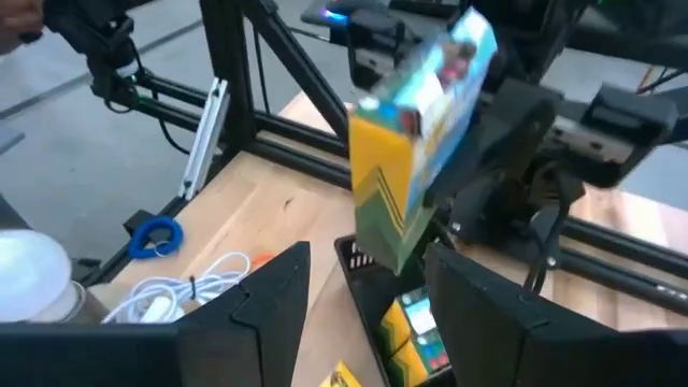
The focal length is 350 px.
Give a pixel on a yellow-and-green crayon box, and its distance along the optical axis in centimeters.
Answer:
(414, 140), 11.5 centimeters

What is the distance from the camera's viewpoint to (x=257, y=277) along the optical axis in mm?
77

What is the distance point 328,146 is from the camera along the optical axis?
491 millimetres

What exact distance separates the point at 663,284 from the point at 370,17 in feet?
1.398

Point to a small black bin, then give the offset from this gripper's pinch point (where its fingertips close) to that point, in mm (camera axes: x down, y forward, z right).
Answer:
(370, 282), offset (73, 261, 20)

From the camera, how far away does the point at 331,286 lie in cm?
36.6

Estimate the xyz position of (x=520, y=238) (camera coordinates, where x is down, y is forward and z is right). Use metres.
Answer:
(0.048, 0.395, 0.205)

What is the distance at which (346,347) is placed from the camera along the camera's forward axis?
326 mm

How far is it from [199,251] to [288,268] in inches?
13.22

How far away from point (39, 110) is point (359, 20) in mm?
2287

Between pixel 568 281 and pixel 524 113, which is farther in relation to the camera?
pixel 568 281

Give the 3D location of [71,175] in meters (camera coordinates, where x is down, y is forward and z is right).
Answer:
(-0.090, 1.529, -1.197)

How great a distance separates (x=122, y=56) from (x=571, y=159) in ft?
1.940

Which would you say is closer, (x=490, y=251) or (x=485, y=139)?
(x=485, y=139)

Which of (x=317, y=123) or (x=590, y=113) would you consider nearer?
(x=590, y=113)

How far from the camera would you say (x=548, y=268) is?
37.6cm

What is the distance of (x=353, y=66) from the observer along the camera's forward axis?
248 mm

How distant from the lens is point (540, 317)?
6.2cm

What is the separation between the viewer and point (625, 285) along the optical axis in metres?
0.379
